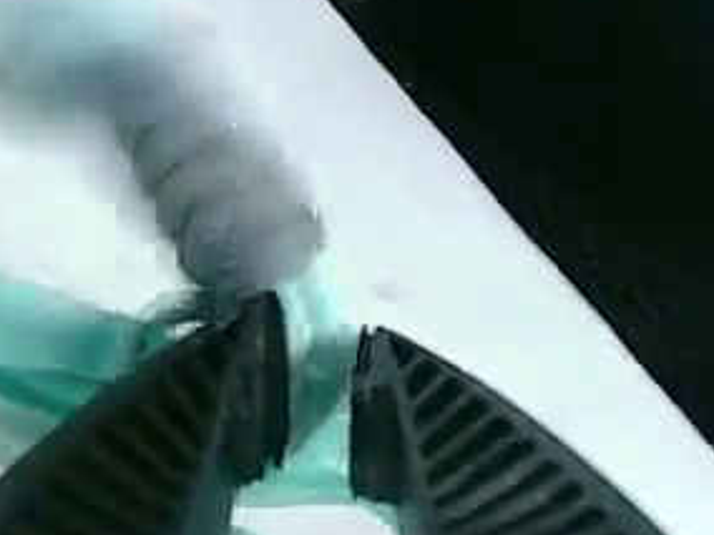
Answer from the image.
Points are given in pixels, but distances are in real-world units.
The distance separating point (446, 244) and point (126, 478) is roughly 0.38 m.
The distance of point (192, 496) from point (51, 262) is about 0.29 m.
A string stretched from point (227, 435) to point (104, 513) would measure 0.02 m.
